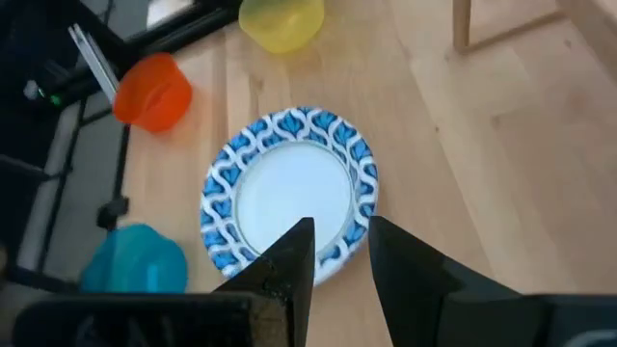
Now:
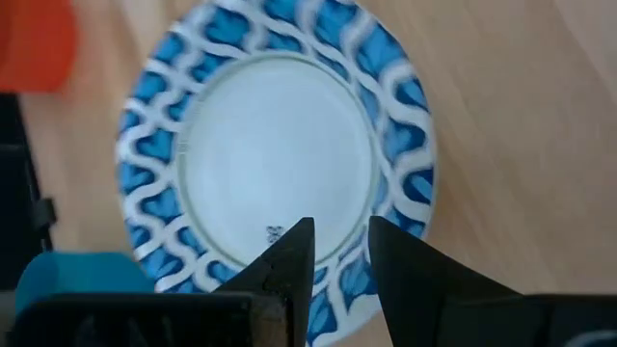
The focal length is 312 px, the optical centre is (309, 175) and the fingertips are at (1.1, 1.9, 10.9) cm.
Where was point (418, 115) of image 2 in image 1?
[372, 180]
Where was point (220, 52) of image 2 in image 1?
[282, 134]
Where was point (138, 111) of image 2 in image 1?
[228, 152]
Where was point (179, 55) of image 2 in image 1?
[262, 130]
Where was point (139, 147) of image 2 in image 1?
[221, 172]
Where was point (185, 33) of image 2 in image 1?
[269, 121]
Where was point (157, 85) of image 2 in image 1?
[244, 142]
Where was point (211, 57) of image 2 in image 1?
[277, 136]
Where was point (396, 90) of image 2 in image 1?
[365, 168]
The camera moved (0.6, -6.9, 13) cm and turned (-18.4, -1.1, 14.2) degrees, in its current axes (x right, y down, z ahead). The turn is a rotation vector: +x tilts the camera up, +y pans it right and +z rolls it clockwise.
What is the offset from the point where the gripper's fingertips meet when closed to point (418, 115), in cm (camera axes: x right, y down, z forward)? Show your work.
Same point in image 1: (372, 180)
Lens distortion: small
Corrected for the turn = (372, 180) rotated by (18.4, 1.1, -14.2) degrees = (368, 60)
Shift in y = 60 - 115 = -55 px
Pixels from centre = 60 - 175 = -115 px
Depth = (focal length · move down - pixels from centre · move ahead) / shift = (312 · (-6.9) - (-115) · 13) / (-55) = (-2152.8 - (-1495)) / (-55) = -657.8 / (-55) = 12.0 cm
Right of the camera = (x - centre x) · depth / focal length = (418 - 309) · 12.0 / 312 = 4.2 cm
Down from the camera = (y - centre y) · depth / focal length = (115 - 175) · 12.0 / 312 = -2.3 cm
From the fingertips = (right, down, depth) - fingertips = (4.2, -2.3, 12.0) - (1.1, 1.9, 10.9) = (3.1, -4.2, 1.1) cm
If I closed now, would that point be between the fingertips? no
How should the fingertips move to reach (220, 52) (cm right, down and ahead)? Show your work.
Same point in image 1: (282, 134)
Lens distortion: small
Corrected for the turn = (282, 134) rotated by (18.4, 1.1, -14.2) degrees = (262, 33)
Shift in x = 262 - 220 = 42 px
Pixels from centre = 262 - 309 = -47 px
Depth = (focal length · move right - pixels from centre · move ahead) / shift = (312 · 0.6 - (-47) · 13) / 42 = (187.2 - (-611)) / 42 = 798.2 / 42 = 19.0 cm
Right of the camera = (x - centre x) · depth / focal length = (220 - 309) · 19.0 / 312 = -5.4 cm
Down from the camera = (y - centre y) · depth / focal length = (52 - 175) · 19.0 / 312 = -7.5 cm
From the fingertips = (right, down, depth) - fingertips = (-5.4, -7.5, 19.0) - (1.1, 1.9, 10.9) = (-6.5, -9.4, 8.1) cm
If I closed now, would that point be between the fingertips? no
